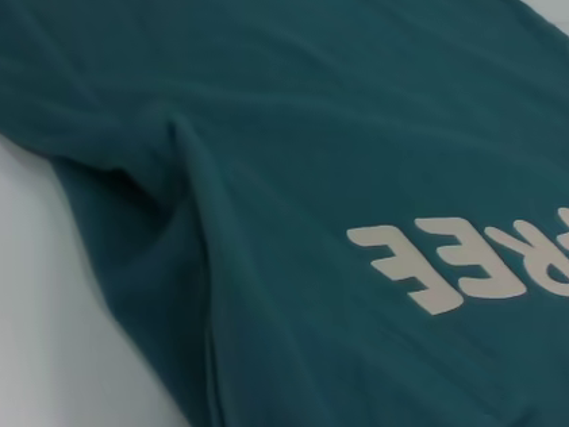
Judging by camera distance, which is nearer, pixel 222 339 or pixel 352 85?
pixel 222 339

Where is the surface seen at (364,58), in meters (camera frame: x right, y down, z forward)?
(0.049, -0.095, 0.510)

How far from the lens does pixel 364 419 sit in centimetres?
27.9

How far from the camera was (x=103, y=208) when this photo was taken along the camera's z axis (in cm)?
32.5

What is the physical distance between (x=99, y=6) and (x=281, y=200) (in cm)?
17.6

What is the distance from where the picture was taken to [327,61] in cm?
49.1

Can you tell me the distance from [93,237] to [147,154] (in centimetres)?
5.6

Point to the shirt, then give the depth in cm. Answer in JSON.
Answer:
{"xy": [352, 92], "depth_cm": 46.9}

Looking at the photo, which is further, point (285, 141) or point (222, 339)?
point (285, 141)

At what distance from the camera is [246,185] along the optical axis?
0.368 metres

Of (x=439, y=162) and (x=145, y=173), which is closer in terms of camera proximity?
(x=145, y=173)

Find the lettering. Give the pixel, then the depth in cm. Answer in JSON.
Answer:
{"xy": [488, 257], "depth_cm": 38.3}

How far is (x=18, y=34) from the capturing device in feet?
1.333

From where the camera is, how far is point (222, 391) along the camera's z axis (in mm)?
261

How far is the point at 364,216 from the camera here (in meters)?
0.377

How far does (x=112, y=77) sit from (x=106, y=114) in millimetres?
34

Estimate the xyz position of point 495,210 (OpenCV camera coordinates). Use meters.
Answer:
(0.104, -0.002, 0.417)

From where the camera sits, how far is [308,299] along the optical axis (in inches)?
12.54

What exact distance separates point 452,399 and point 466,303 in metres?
0.059
